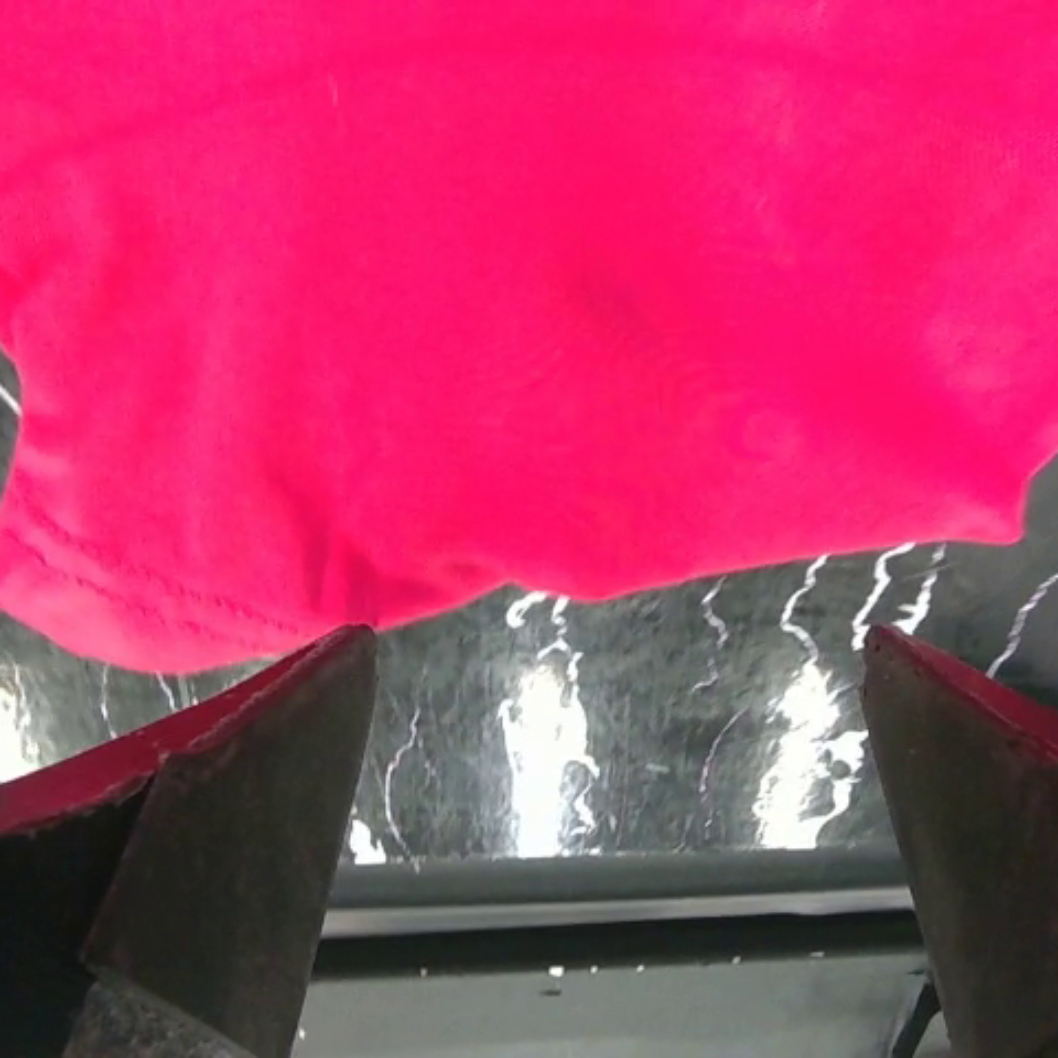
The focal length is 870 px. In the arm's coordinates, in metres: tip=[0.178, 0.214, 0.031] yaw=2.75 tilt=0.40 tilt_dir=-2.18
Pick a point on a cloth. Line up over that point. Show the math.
Cloth: pixel (397, 309)
Spot straight below the gripper: (606, 600)
Offset right in the image ≈ -0.031 m
Offset up in the image ≈ 0.057 m
Image right, in the arm's axes = (cos(yaw), sin(yaw)) = (cos(2.75), sin(2.75)) = (-0.924, 0.382)
Image up, in the arm's axes = (-sin(yaw), cos(yaw)) = (-0.382, -0.924)
Move = offset right × image right + offset up × image up = -0.031 × (-0.924, 0.382) + 0.057 × (-0.382, -0.924) = (0.007, -0.065) m
Goal = tip + move = (0.178, 0.214) + (0.007, -0.065) = (0.185, 0.149) m
Length of the move = √(0.007² + (-0.065)²) = 0.065 m
Lined up before moving (within 0.02 m)? 0.065 ≥ 0.02, so no
